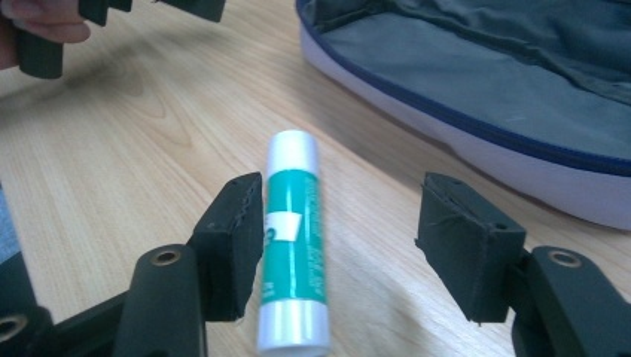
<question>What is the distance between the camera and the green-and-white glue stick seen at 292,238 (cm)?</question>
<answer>12.2cm</answer>
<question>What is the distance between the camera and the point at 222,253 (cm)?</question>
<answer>6.9cm</answer>
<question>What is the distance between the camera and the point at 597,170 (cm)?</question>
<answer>10.9cm</answer>
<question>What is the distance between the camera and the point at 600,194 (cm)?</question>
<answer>11.7cm</answer>
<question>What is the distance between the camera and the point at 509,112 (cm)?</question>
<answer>17.2cm</answer>
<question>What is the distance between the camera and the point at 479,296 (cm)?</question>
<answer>7.2cm</answer>
